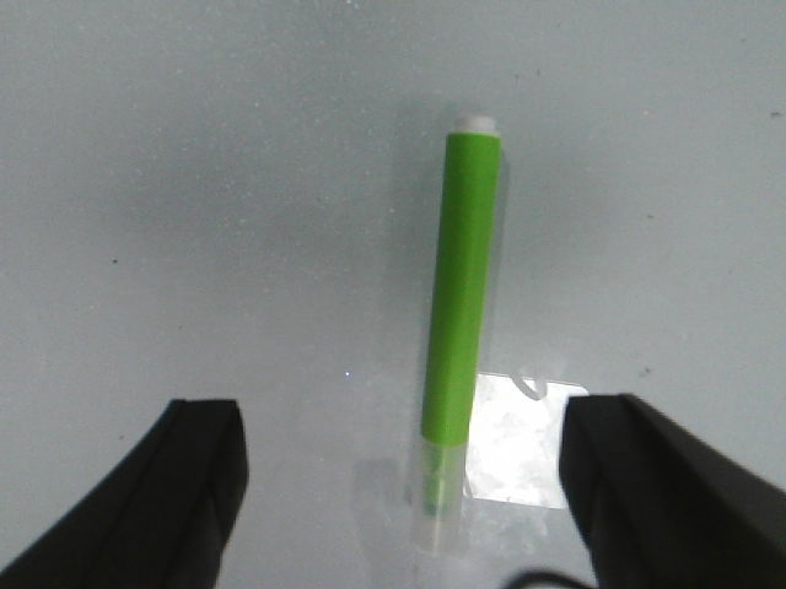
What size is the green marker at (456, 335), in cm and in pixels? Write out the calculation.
True span ≈ 13.9 cm
Edge pixels: (437, 549), (476, 117)
Span in the image = √((476 − 437)² + (549 − 117)²) = 434 px
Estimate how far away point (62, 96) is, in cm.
19.0
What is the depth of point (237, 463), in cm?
10.6
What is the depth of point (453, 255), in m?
0.17
